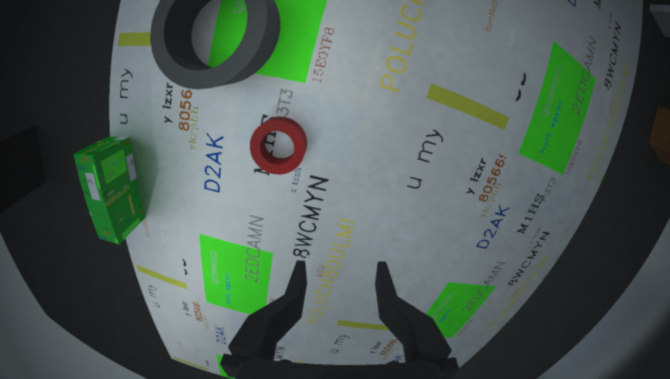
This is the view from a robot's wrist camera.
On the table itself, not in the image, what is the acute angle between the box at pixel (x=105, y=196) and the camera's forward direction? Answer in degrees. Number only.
5
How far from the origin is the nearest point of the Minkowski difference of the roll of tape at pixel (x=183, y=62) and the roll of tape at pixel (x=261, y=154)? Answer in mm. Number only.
45
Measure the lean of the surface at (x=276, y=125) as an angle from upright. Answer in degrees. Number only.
89
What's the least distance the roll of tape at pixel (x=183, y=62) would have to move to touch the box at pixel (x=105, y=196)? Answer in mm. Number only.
118
